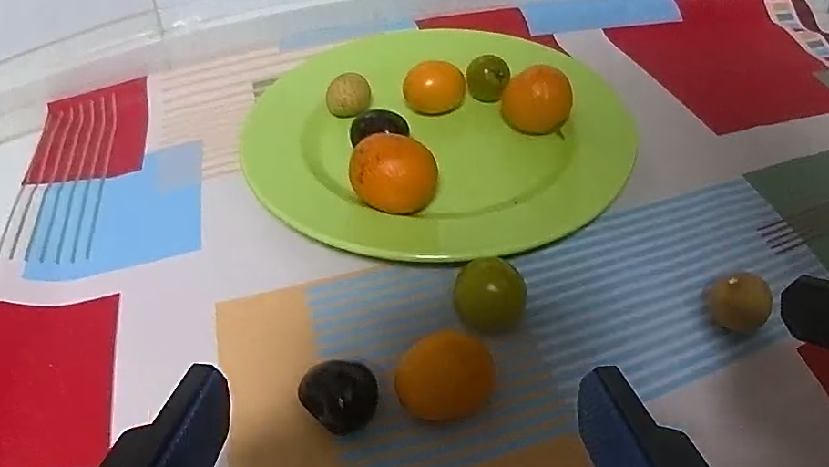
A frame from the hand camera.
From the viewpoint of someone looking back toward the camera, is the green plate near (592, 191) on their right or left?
Left.
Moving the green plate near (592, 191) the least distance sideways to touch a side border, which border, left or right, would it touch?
Right.
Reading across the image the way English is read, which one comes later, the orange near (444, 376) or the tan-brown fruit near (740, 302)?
The tan-brown fruit.
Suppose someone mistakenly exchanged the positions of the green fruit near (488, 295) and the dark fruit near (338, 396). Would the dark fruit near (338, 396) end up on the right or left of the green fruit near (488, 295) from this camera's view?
Right.
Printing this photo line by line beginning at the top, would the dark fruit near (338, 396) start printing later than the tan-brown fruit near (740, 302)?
Yes.
